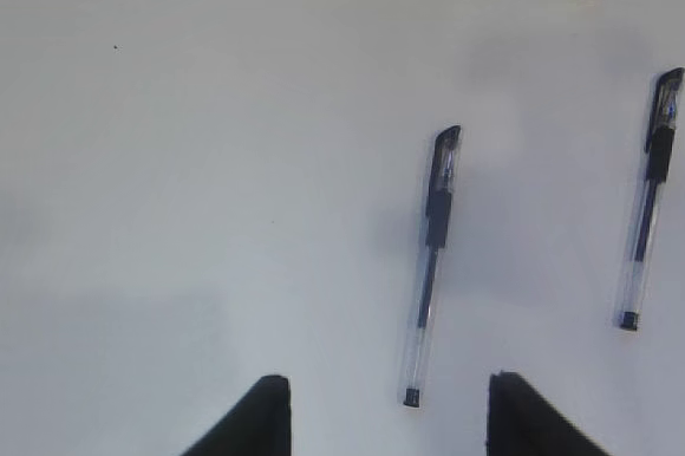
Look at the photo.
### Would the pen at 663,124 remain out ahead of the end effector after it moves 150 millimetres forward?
Yes.

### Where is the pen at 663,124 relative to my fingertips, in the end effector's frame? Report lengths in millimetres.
Move the gripper 152 millimetres to the right, 28 millimetres up and 227 millimetres forward.

